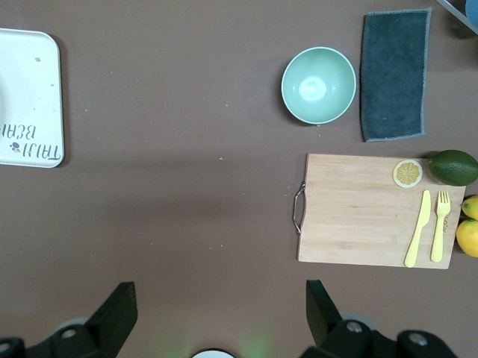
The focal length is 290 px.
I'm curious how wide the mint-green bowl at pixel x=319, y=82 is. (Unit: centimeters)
About 13.4 centimeters.

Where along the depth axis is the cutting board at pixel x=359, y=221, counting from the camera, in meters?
0.611 meters, roughly.

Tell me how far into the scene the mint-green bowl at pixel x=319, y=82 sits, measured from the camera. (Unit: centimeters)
55.4 centimeters or so.

